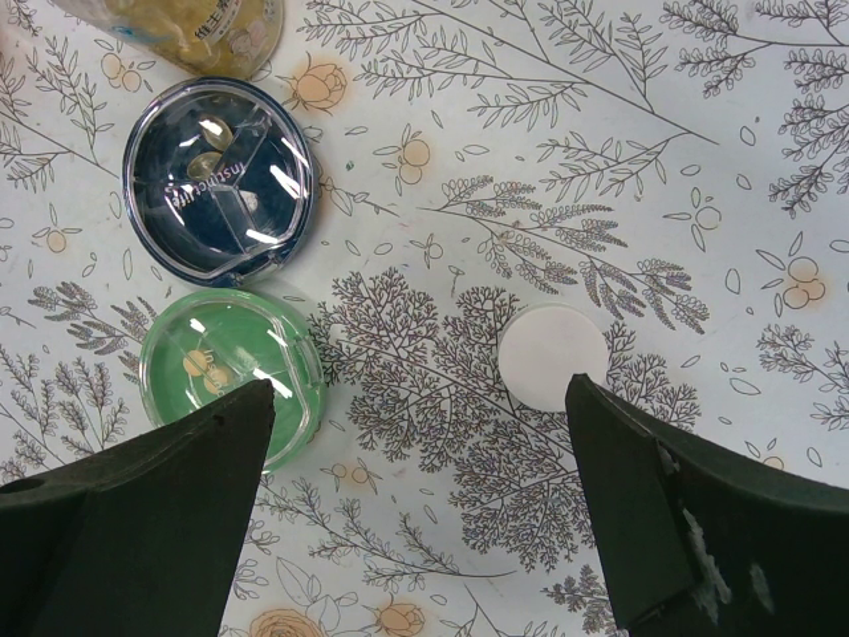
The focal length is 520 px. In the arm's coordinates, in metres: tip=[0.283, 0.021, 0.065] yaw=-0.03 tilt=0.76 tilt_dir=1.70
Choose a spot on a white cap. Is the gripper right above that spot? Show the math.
White cap: at (552, 344)
Where the gripper would land: (442, 356)
Gap right in the image ≈ 0.041 m
Gap up in the image ≈ 0.007 m
Image right, in the arm's axes = (cos(yaw), sin(yaw)) = (cos(-0.03), sin(-0.03)) = (1.000, -0.030)
Image up, in the arm's axes = (-sin(yaw), cos(yaw)) = (0.030, 1.000)
Move = gap right · image right + gap up · image up = 0.041 · (1.000, -0.030) + 0.007 · (0.030, 1.000) = (0.041, 0.006) m
New position = tip + move = (0.283, 0.021) + (0.041, 0.006) = (0.324, 0.027) m
Distance to move = √(0.041² + 0.006²) = 0.041 m
Lined up (within 0.02 m)? 0.041 ≥ 0.02, so no
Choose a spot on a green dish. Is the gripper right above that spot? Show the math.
Green dish: at (219, 339)
Where the gripper would land: (442, 356)
Gap right in the image ≈ -0.087 m
Gap up in the image ≈ 0.005 m
Image right, in the arm's axes = (cos(yaw), sin(yaw)) = (cos(-0.03), sin(-0.03)) = (1.000, -0.030)
Image up, in the arm's axes = (-sin(yaw), cos(yaw)) = (0.030, 1.000)
Move = gap right · image right + gap up · image up = -0.087 · (1.000, -0.030) + 0.005 · (0.030, 1.000) = (-0.087, 0.008) m
New position = tip + move = (0.283, 0.021) + (-0.087, 0.008) = (0.196, 0.029) m
Distance to move = √((-0.087)² + 0.008²) = 0.087 m
Lined up (within 0.02 m)? 0.087 ≥ 0.02, so no
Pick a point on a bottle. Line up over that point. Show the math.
Bottle: at (207, 36)
Where the gripper would land: (442, 356)
Gap right in the image ≈ -0.071 m
Gap up in the image ≈ 0.107 m
Image right, in the arm's axes = (cos(yaw), sin(yaw)) = (cos(-0.03), sin(-0.03)) = (1.000, -0.030)
Image up, in the arm's axes = (-sin(yaw), cos(yaw)) = (0.030, 1.000)
Move = gap right · image right + gap up · image up = -0.071 · (1.000, -0.030) + 0.107 · (0.030, 1.000) = (-0.068, 0.109) m
New position = tip + move = (0.283, 0.021) + (-0.068, 0.109) = (0.215, 0.130) m
Distance to move = √((-0.068)² + 0.109²) = 0.128 m
Lined up before moving (within 0.02 m)? 0.128 ≥ 0.02, so no
